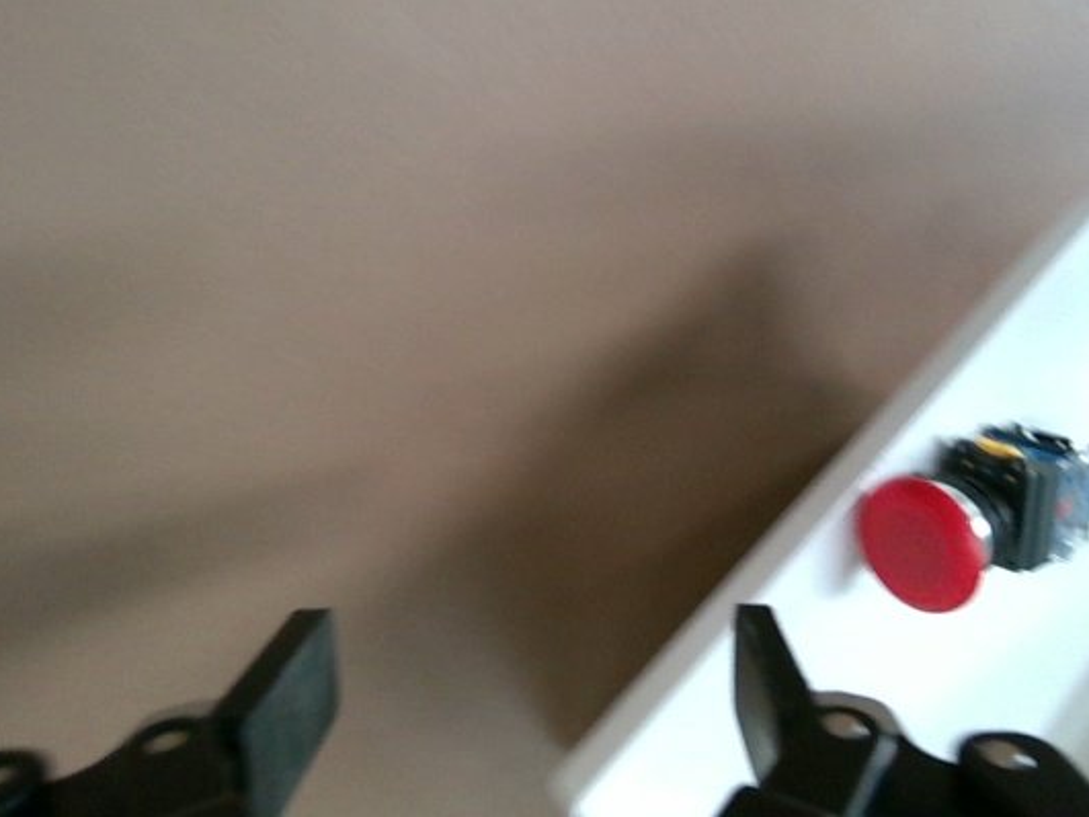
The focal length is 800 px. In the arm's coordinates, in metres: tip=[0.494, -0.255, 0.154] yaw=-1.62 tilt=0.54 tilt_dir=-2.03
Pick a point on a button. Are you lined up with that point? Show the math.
Button: pixel (960, 524)
Spot straight below the gripper: (350, 394)
Offset right in the picture ≈ 0.158 m
Offset up in the picture ≈ -0.029 m
Picture right, in the arm's axes = (cos(yaw), sin(yaw)) = (cos(-1.62), sin(-1.62)) = (-0.049, -0.999)
Picture up, in the arm's axes = (-sin(yaw), cos(yaw)) = (0.999, -0.049)
Move = offset right · picture right + offset up · picture up = 0.158 · (-0.049, -0.999) + (-0.029) · (0.999, -0.049) = (-0.037, -0.156) m
New position = tip + move = (0.494, -0.255) + (-0.037, -0.156) = (0.457, -0.411) m
Length of the move = √((-0.037)² + (-0.156)²) = 0.160 m
Lined up (within 0.02 m)? 0.160 ≥ 0.02, so no
